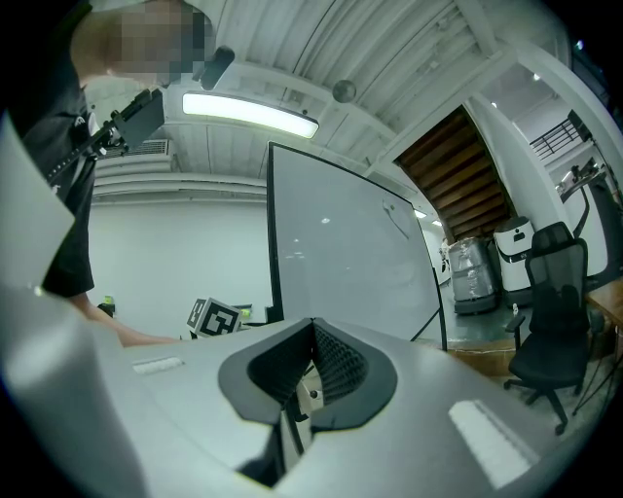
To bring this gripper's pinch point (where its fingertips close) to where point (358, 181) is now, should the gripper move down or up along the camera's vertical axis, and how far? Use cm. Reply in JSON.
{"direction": "up", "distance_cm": 42.8}

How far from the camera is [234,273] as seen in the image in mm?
1793

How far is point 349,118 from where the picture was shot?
1395 millimetres

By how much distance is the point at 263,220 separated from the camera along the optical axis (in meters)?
2.22

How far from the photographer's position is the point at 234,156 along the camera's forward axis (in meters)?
1.66

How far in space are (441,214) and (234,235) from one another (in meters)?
3.59

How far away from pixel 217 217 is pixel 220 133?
1.13 meters

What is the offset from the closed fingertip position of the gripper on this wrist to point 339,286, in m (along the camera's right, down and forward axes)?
(0.094, 0.077, 0.364)

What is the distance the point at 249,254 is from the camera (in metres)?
1.97

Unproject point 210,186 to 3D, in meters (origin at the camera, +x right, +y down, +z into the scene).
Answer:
(-1.332, -0.794, 1.616)

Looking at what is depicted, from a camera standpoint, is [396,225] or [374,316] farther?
[396,225]

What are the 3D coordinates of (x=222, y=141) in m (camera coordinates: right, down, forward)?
(-1.108, -1.296, 1.406)

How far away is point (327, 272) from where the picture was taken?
46.4 centimetres

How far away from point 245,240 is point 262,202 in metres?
0.72

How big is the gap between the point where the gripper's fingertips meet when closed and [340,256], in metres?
0.42

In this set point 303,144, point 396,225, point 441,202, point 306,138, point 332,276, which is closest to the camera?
point 332,276

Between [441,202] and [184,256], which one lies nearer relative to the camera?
[184,256]

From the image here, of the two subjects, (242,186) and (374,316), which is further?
(242,186)

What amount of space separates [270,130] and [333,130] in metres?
0.82

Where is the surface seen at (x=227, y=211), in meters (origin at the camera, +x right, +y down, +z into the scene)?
(-1.288, -0.535, 2.004)

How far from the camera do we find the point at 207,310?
20.0cm

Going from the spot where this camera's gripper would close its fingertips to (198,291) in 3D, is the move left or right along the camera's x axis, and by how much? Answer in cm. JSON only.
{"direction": "left", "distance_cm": 142.6}

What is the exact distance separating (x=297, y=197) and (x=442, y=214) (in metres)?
3.06

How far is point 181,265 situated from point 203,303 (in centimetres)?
200.9

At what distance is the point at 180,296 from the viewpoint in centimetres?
140.4

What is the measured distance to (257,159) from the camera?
71.12 inches

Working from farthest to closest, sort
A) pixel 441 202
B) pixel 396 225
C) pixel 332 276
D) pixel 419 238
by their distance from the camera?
pixel 441 202 > pixel 419 238 > pixel 396 225 > pixel 332 276
